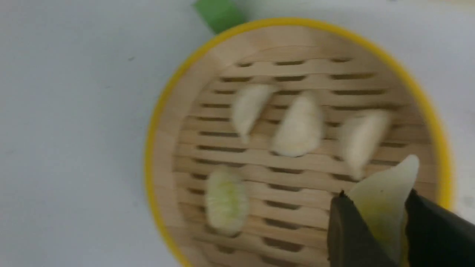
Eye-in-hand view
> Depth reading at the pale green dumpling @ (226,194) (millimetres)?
The depth of the pale green dumpling @ (226,194) is 279 mm.
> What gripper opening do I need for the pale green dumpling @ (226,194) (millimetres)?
The width across the pale green dumpling @ (226,194) works out to 37 mm.
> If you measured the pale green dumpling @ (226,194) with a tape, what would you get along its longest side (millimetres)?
At its longest, the pale green dumpling @ (226,194) measures roughly 58 mm.
